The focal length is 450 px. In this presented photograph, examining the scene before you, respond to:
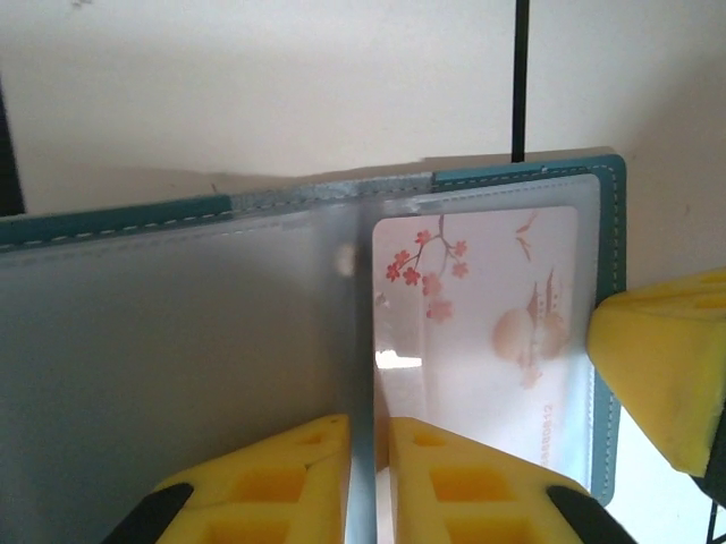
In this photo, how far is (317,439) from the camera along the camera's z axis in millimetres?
80

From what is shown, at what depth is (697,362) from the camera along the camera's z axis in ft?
0.272

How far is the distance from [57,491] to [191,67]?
0.077m

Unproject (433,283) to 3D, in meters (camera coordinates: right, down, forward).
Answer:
(0.016, 0.002, 0.098)

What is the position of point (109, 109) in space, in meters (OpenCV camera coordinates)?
(-0.041, -0.027, 0.073)

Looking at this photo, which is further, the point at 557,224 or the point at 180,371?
the point at 557,224

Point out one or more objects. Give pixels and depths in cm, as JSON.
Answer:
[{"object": "pale credit card", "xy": [477, 329], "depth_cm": 10.4}]

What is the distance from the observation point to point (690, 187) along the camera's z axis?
0.131 m

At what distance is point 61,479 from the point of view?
0.077 m

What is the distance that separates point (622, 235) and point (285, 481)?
0.106m

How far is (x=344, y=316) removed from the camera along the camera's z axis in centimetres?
9.3

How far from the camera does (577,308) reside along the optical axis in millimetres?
116

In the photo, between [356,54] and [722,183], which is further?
[722,183]

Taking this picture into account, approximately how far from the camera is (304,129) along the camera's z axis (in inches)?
3.35

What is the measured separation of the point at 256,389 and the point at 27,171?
0.054 m

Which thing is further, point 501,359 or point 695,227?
point 695,227

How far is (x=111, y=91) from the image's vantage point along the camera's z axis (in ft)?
0.237
